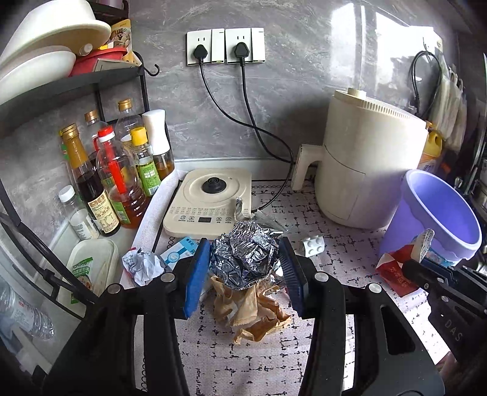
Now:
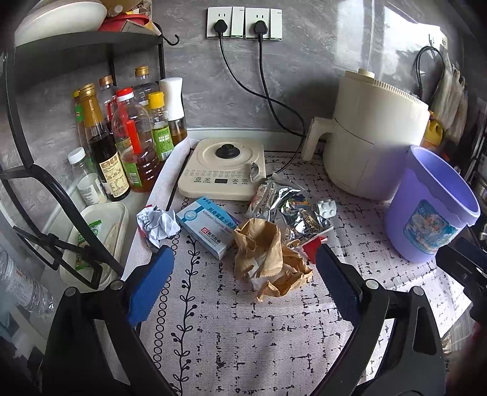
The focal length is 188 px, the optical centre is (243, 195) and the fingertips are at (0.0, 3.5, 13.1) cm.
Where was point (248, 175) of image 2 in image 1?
[232, 213]
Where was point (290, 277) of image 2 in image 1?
[266, 324]
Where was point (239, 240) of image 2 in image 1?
[216, 287]
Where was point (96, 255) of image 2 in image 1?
[87, 296]
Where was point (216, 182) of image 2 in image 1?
[199, 220]
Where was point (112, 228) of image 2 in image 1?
[103, 265]
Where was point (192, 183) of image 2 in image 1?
[176, 222]
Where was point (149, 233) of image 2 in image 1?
[134, 275]
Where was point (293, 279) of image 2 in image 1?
[269, 326]
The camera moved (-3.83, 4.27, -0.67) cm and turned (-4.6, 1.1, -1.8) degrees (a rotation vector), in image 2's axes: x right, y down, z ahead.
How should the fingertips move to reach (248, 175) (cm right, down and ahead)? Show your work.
Same point in image 1: (232, 213)
Lens distortion: small
With the camera's turn undone = (232, 213) rotated by (4.6, -1.1, 1.8) degrees = (228, 197)
Shift in y = 197 - 175 = 22 px
Pixels from centre = 197 - 195 = 2 px
Depth = (focal length * move down - pixels from centre * move ahead) / shift = (188 * 4.27 - 2 * (-0.67)) / 22 = (802.76 - (-1.34)) / 22 = 804.1 / 22 = 36.6 cm
Right of the camera ≈ 1.1 cm
Down from the camera ≈ -3.8 cm
From the fingertips = (right, down, depth) - fingertips = (1.1, -3.8, 36.6) - (0.0, 3.5, 13.1) = (1.1, -7.3, 23.5) cm
Between the fingers? no
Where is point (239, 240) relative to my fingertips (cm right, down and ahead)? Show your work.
Same point in image 1: (216, 287)
Lens distortion: too large to triangulate
Estimated depth ≈ 24.1 cm
Right of the camera ≈ -0.5 cm
Down from the camera ≈ 6.0 cm
From the fingertips = (right, down, depth) - fingertips = (-0.5, 6.0, 24.1) - (0.0, 3.5, 13.1) = (-0.5, 2.5, 11.0) cm
Between the fingers? no
